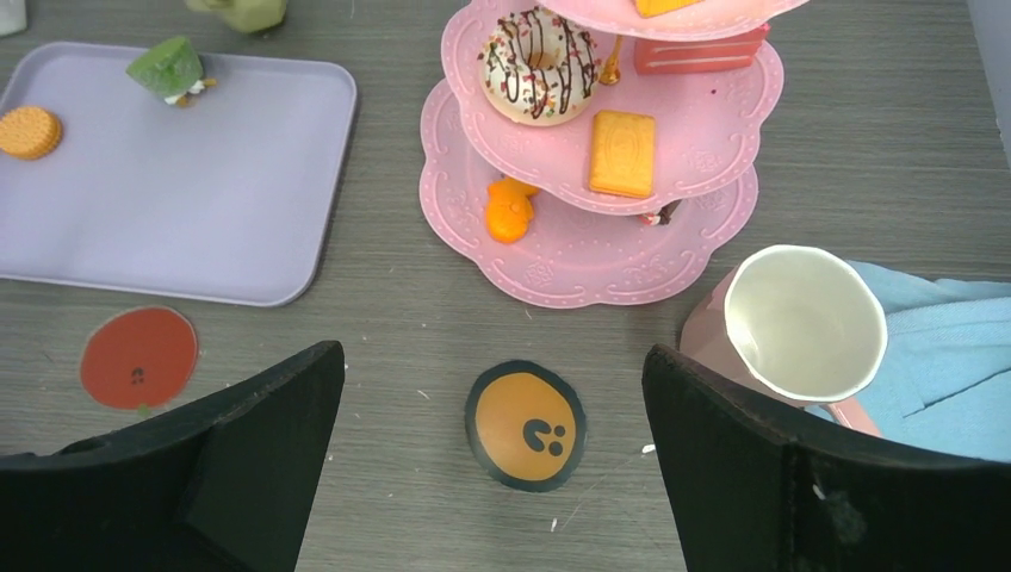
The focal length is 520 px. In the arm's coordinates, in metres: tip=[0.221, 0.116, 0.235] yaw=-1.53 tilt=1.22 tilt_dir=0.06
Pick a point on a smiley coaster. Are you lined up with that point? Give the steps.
Smiley coaster: at (525, 417)
Where the gripper would land if lowered straight down: (512, 426)
Error right in the image ≈ 0.008 m
Error up in the image ≈ 0.006 m
Image right, in the arm's axes = (cos(yaw), sin(yaw)) = (cos(-1.53), sin(-1.53)) = (0.041, -0.999)
Image up, in the arm's axes = (-sin(yaw), cos(yaw)) = (0.999, 0.041)
Move = error right × image right + error up × image up = 0.008 × (0.041, -0.999) + 0.006 × (0.999, 0.041) = (0.006, -0.008) m
Target = tip + move = (0.221, 0.116) + (0.006, -0.008) = (0.227, 0.108) m
Distance to move = √(0.006² + (-0.008)²) = 0.010 m
Lined up (within 0.02 m)? 0.010 < 0.02, so yes
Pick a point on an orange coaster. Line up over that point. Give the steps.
Orange coaster: at (138, 362)
Where the gripper would land if lowered straight down: (512, 426)
Error right in the image ≈ -0.277 m
Error up in the image ≈ 0.045 m
Image right, in the arm's axes = (cos(yaw), sin(yaw)) = (cos(-1.53), sin(-1.53)) = (0.041, -0.999)
Image up, in the arm's axes = (-sin(yaw), cos(yaw)) = (0.999, 0.041)
Move = error right × image right + error up × image up = -0.277 × (0.041, -0.999) + 0.045 × (0.999, 0.041) = (0.034, 0.279) m
Target = tip + move = (0.221, 0.116) + (0.034, 0.279) = (0.255, 0.395) m
Distance to move = √(0.034² + 0.279²) = 0.281 m
Lined up before the move (within 0.02 m)? 0.281 ≥ 0.02, so no
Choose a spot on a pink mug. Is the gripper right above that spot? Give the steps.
Pink mug: at (785, 330)
Where the gripper would land if lowered straight down: (512, 426)
Error right in the image ≈ 0.178 m
Error up in the image ≈ 0.055 m
Image right, in the arm's axes = (cos(yaw), sin(yaw)) = (cos(-1.53), sin(-1.53)) = (0.041, -0.999)
Image up, in the arm's axes = (-sin(yaw), cos(yaw)) = (0.999, 0.041)
Move = error right × image right + error up × image up = 0.178 × (0.041, -0.999) + 0.055 × (0.999, 0.041) = (0.062, -0.176) m
Target = tip + move = (0.221, 0.116) + (0.062, -0.176) = (0.283, -0.060) m
Distance to move = √(0.062² + (-0.176)²) = 0.187 m
Lined up (within 0.02 m)? 0.187 ≥ 0.02, so no
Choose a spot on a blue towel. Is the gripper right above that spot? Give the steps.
Blue towel: at (935, 399)
Where the gripper would land if lowered straight down: (512, 426)
Error right in the image ≈ 0.267 m
Error up in the image ≈ 0.011 m
Image right, in the arm's axes = (cos(yaw), sin(yaw)) = (cos(-1.53), sin(-1.53)) = (0.041, -0.999)
Image up, in the arm's axes = (-sin(yaw), cos(yaw)) = (0.999, 0.041)
Move = error right × image right + error up × image up = 0.267 × (0.041, -0.999) + 0.011 × (0.999, 0.041) = (0.022, -0.266) m
Target = tip + move = (0.221, 0.116) + (0.022, -0.266) = (0.243, -0.150) m
Distance to move = √(0.022² + (-0.266)²) = 0.267 m
Lined up (within 0.02 m)? 0.267 ≥ 0.02, so no
